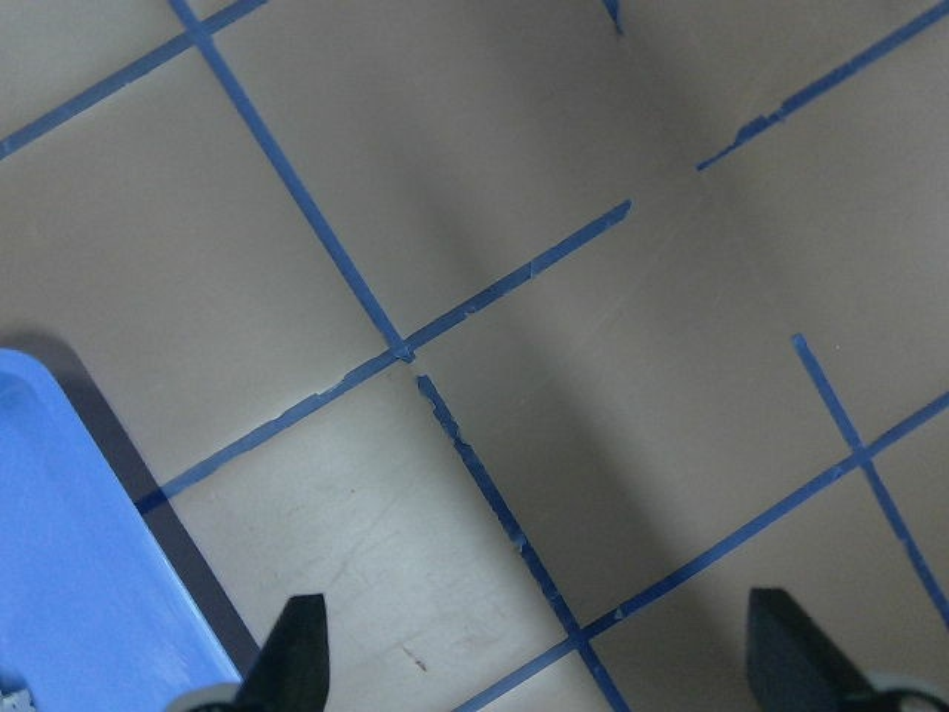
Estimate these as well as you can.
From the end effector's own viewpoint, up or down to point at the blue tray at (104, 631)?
Down.
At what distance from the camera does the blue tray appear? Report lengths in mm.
449 millimeters.
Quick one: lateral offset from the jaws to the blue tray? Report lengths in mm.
Left 259 millimeters.
